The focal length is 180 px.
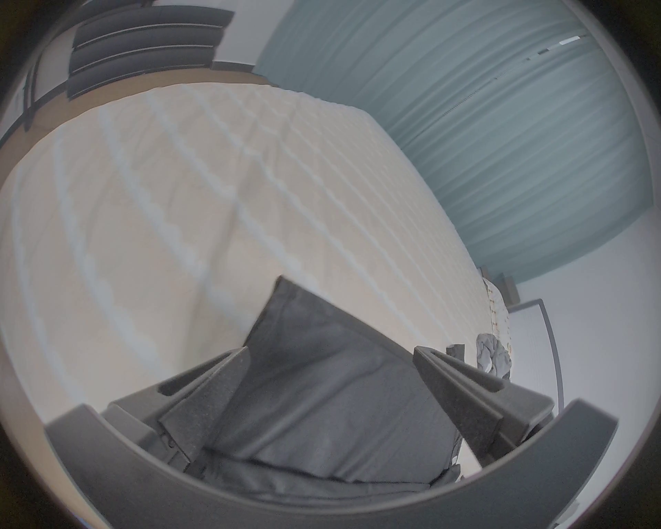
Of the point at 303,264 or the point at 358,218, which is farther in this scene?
the point at 358,218

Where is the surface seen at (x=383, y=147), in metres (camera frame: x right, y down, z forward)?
(0.233, -0.505, 0.670)

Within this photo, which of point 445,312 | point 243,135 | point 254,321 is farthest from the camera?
point 445,312

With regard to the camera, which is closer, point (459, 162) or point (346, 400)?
point (346, 400)

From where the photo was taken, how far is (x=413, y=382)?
0.790ft

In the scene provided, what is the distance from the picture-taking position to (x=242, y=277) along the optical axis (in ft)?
0.522

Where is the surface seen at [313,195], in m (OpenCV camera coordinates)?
(-0.025, -0.105, 0.263)

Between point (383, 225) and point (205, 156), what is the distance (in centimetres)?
33.3

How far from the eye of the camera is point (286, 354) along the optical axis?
6.04 inches

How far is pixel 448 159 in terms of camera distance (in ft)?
3.387

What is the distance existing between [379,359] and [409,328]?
4.18 inches

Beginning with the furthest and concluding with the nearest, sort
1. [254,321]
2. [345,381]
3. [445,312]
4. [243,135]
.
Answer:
[445,312] > [243,135] > [345,381] > [254,321]

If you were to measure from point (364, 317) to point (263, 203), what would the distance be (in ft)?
0.641

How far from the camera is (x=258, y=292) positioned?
0.535 ft

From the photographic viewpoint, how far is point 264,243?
186mm

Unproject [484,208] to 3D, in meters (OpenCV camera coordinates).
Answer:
(1.212, -0.439, 1.087)

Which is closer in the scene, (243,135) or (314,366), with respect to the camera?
(314,366)

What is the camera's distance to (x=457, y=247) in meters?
0.827

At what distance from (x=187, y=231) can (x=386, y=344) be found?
274 mm

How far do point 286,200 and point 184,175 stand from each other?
130 millimetres

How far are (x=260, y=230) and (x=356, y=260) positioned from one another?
14.4 cm

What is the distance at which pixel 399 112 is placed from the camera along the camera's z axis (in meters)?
0.995

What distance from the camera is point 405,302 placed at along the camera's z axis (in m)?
0.312
